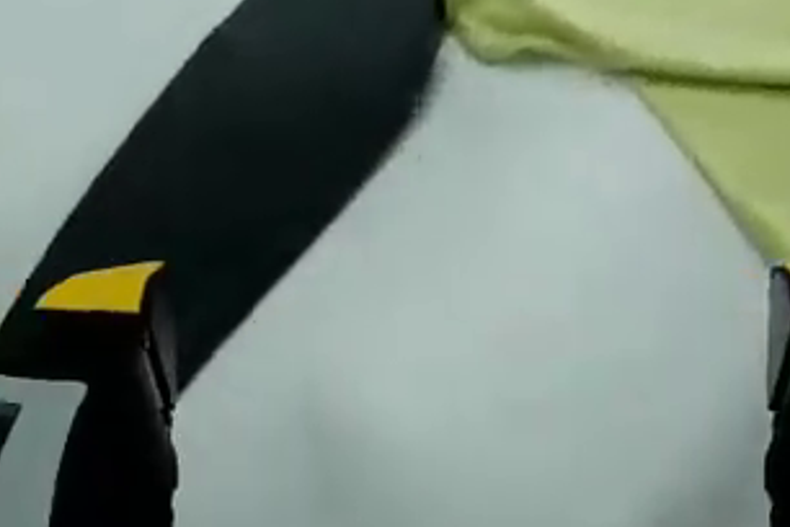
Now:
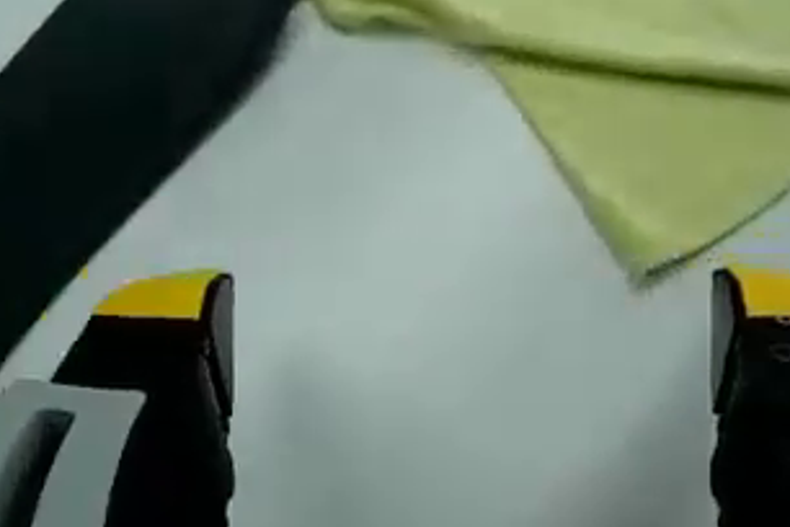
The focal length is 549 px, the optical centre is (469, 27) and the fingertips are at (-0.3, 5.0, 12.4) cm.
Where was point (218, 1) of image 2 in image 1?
[362, 42]
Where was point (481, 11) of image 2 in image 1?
[619, 37]
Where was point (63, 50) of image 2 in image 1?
[205, 96]
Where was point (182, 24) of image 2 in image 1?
[330, 67]
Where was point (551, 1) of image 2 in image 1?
[679, 21]
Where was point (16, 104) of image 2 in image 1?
[161, 151]
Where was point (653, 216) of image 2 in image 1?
out of view
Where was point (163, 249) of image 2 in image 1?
[327, 288]
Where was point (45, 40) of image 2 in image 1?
[184, 87]
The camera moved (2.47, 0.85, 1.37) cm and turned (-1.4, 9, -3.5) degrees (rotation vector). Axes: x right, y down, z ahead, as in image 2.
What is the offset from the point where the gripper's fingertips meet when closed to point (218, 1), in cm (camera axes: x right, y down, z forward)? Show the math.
Match in image 1: (362, 42)
Lens distortion: too large to triangulate
Depth by eye ≈ 22.7 cm
Right of the camera ≈ -11.2 cm
Down from the camera ≈ -1.2 cm
From the fingertips = (right, down, depth) - fingertips = (-11.2, -1.2, 22.7) - (-0.3, 5.0, 12.4) = (-10.9, -6.2, 10.3) cm
Would the fingertips close on that exact spot? no
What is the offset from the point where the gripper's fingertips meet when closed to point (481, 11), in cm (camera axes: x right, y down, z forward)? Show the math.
Match in image 1: (619, 37)
Lens distortion: too large to triangulate
Depth by eye ≈ 24.6 cm
Right of the camera = (x - centre x) × depth / focal length = (481 - 469) × 24.6 / 549 = 0.5 cm
Down from the camera = (y - centre y) × depth / focal length = (11 - 27) × 24.6 / 549 = -0.7 cm
From the fingertips = (right, down, depth) - fingertips = (0.5, -0.7, 24.6) - (-0.3, 5.0, 12.4) = (0.8, -5.7, 12.2) cm
Would the fingertips close on that exact spot? no
